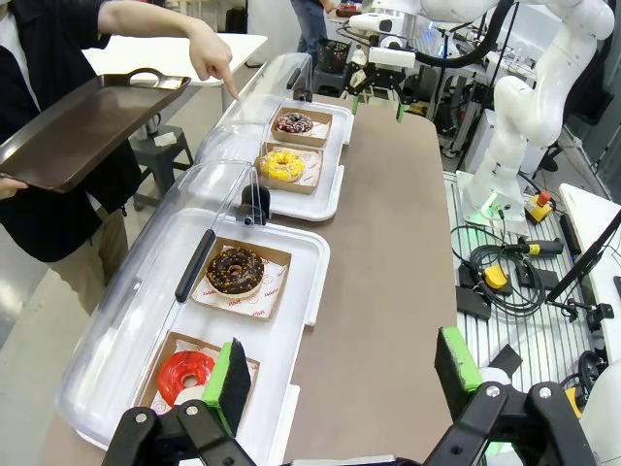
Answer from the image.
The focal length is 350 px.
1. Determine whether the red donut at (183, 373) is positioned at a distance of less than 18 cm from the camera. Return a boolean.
False
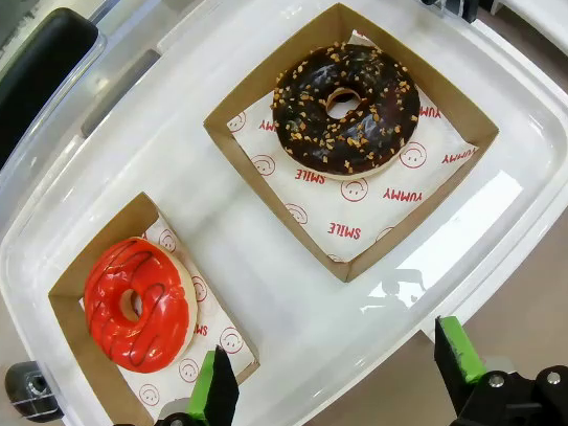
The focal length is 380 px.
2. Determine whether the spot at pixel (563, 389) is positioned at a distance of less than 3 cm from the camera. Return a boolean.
False
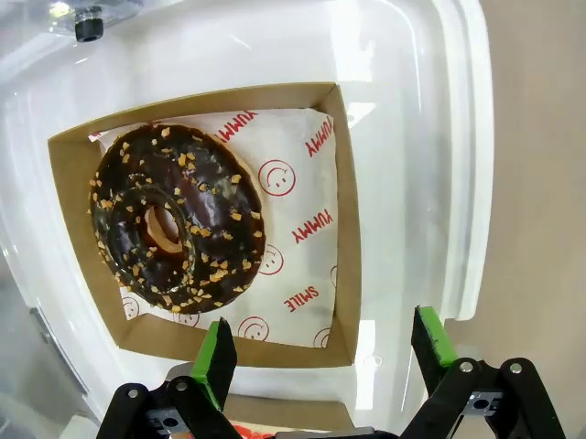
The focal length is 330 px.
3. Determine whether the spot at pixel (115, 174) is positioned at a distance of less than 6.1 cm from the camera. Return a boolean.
False
